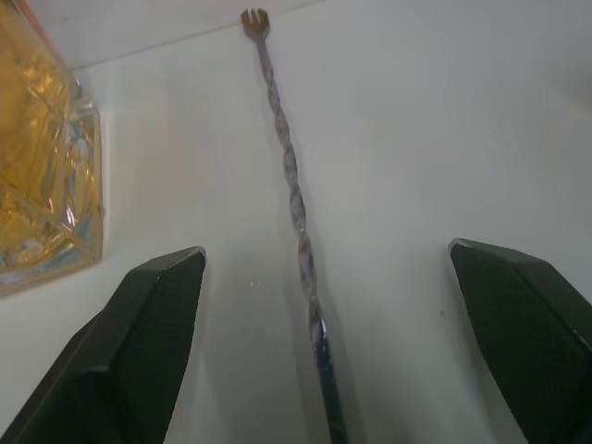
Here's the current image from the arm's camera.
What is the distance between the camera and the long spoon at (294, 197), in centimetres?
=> Approx. 13 centimetres
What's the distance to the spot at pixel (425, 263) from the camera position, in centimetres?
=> Approx. 11 centimetres
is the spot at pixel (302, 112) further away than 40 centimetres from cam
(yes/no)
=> No
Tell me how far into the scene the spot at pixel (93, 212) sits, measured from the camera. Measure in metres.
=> Approx. 0.13 metres
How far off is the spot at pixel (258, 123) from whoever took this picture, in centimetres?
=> Approx. 16 centimetres
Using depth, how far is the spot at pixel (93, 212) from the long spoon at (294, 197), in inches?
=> Approx. 3 inches
